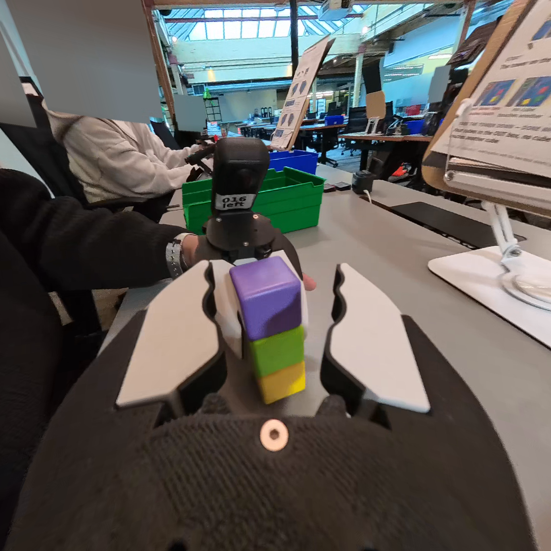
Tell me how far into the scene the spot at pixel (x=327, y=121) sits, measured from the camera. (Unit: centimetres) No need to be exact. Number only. 398
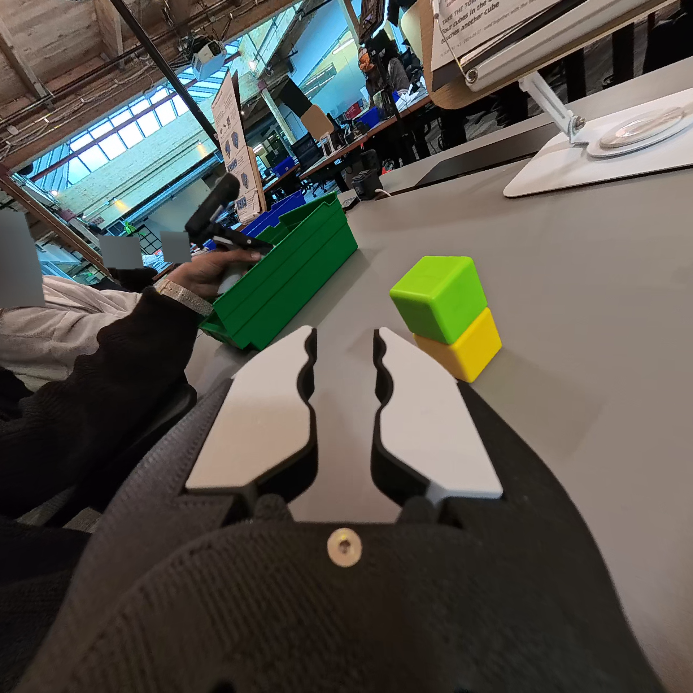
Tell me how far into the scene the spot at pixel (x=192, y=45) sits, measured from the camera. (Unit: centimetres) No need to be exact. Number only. 462
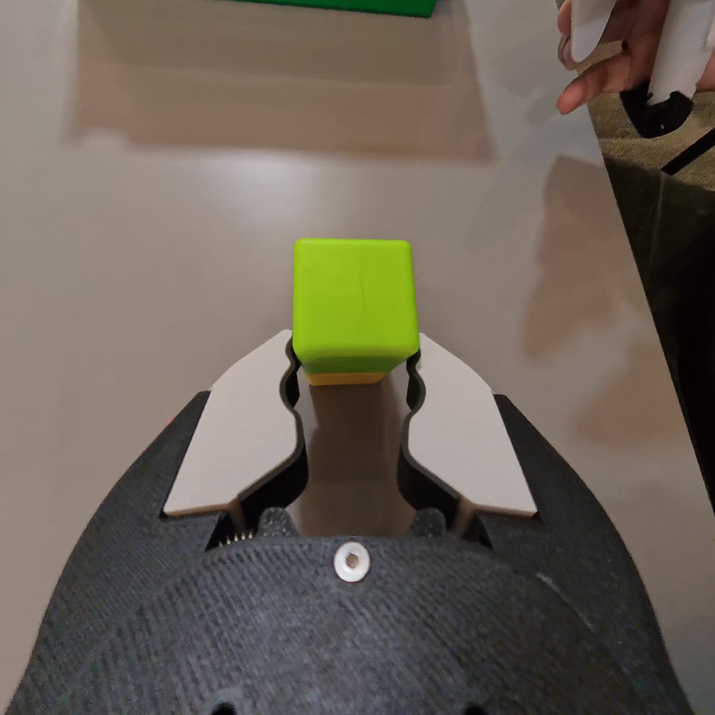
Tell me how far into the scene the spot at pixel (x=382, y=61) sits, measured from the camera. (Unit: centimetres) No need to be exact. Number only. 23
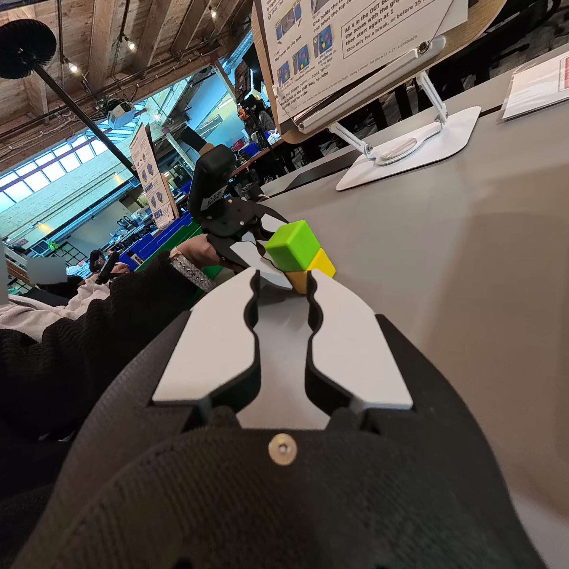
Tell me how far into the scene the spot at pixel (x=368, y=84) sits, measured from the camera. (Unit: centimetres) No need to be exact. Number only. 32
